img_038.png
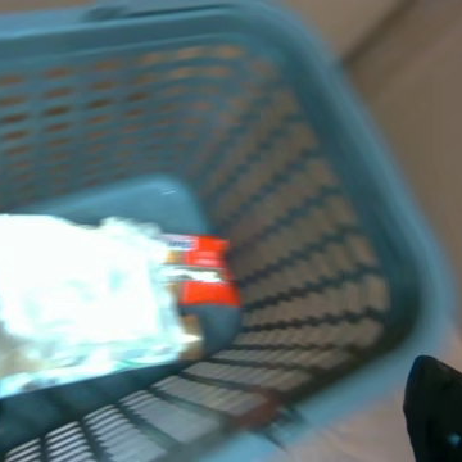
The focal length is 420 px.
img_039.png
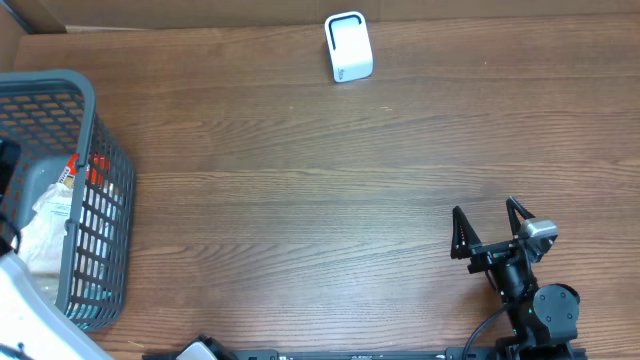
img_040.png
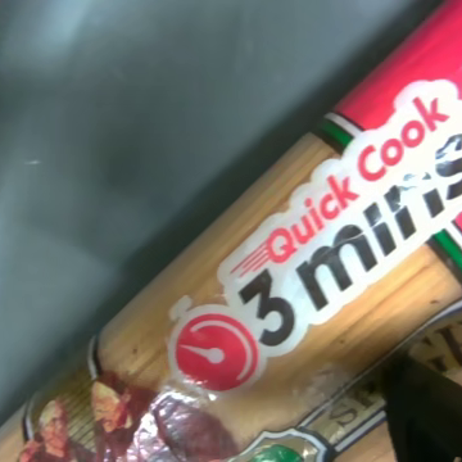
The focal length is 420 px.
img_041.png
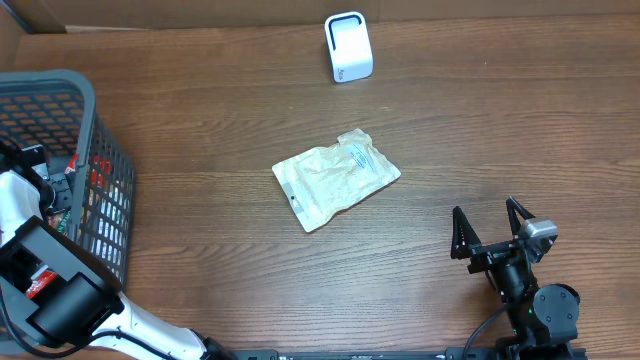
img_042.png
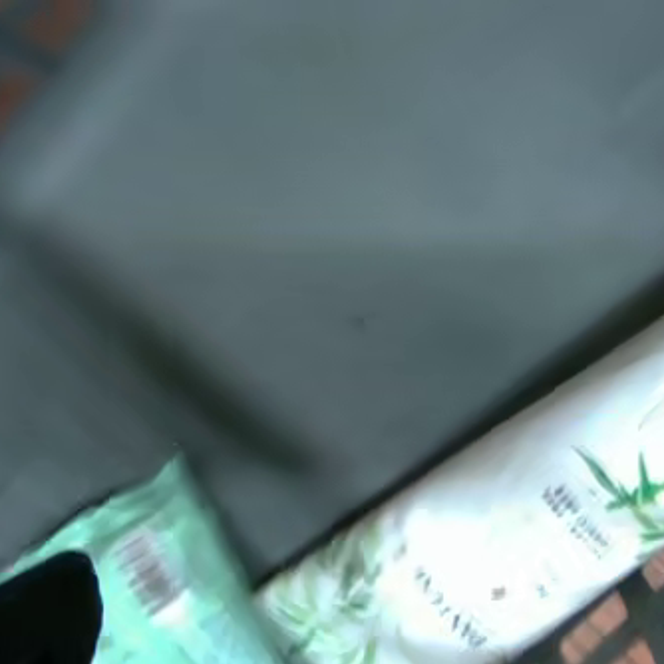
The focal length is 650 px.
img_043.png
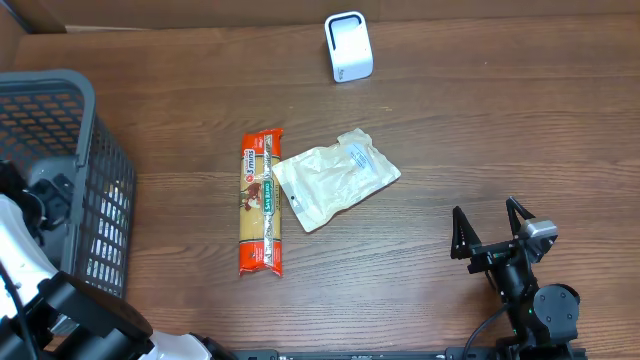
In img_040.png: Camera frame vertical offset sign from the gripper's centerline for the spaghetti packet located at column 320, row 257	Up.
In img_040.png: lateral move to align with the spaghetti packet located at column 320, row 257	Right 3 cm.
